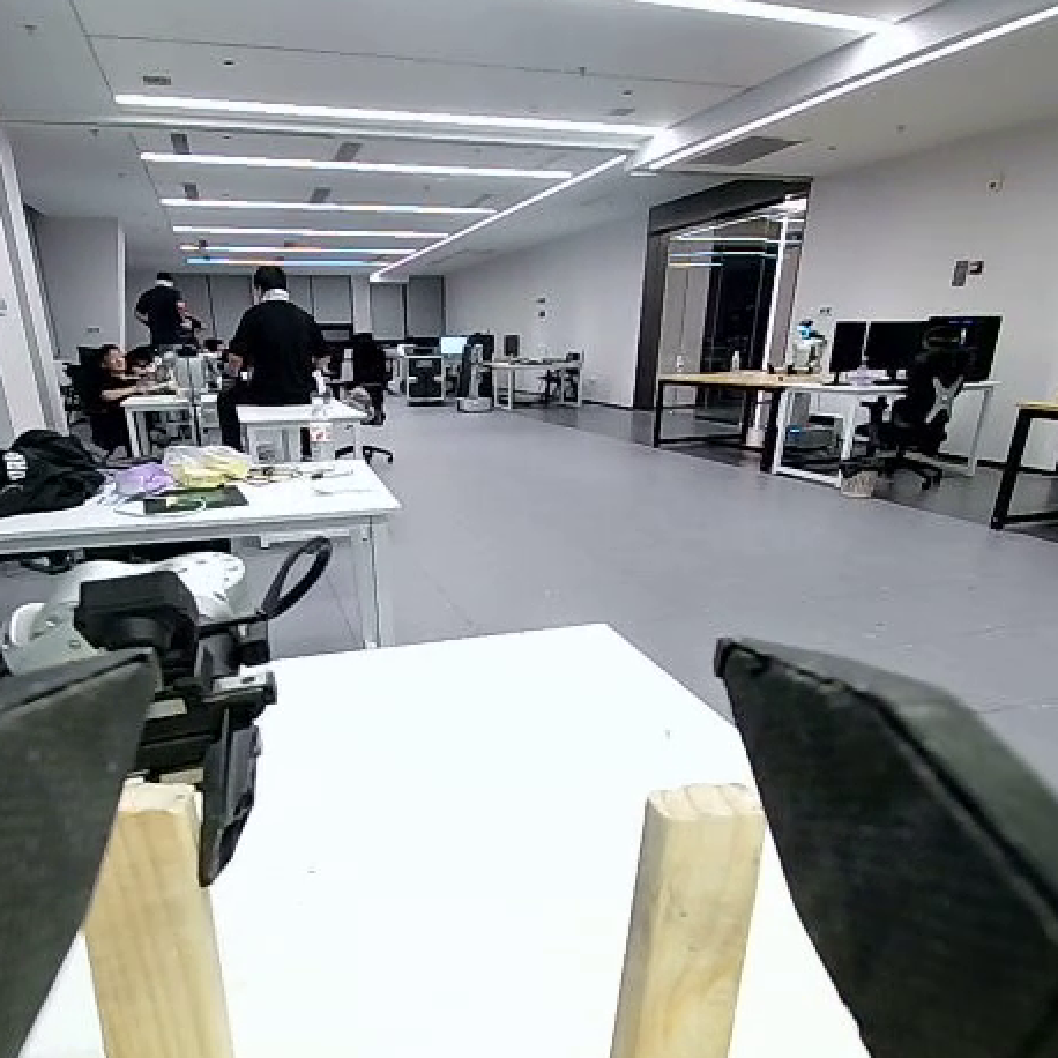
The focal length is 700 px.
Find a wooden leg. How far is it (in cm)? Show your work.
Pixel: (703, 830)
Edge pixels: (631, 928), (745, 945)
Span in the image = sqrt((745 - 631)**2 + (945 - 928)**2) = 115 px
Physical span ~ 3.5 cm
Distance = focal length * physical span / span in the image = 700 * 3.5 / 115 = 21.3 cm
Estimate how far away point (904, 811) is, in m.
0.06
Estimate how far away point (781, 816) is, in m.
0.08
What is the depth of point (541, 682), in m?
0.78
